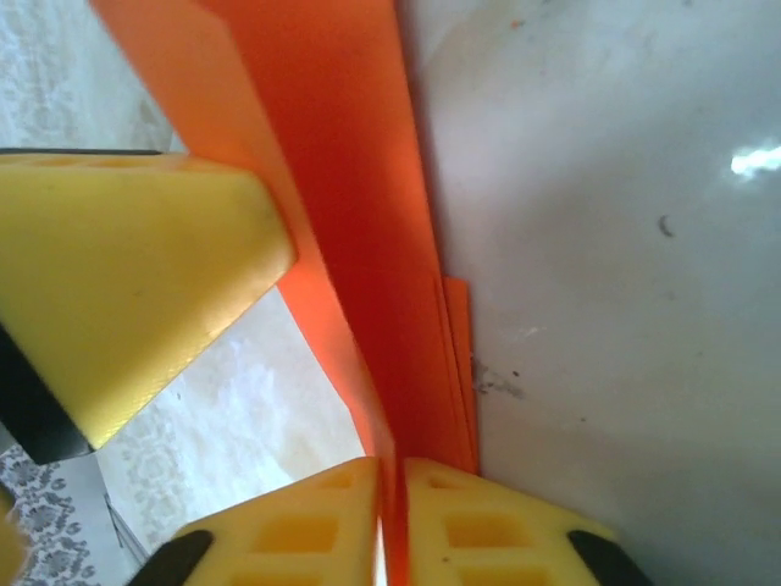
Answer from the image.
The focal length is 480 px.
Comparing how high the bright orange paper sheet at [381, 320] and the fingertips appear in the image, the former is higher.
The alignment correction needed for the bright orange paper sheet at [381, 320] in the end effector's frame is 0.2 cm left and 3.4 cm up.
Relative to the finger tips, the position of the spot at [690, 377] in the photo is higher.
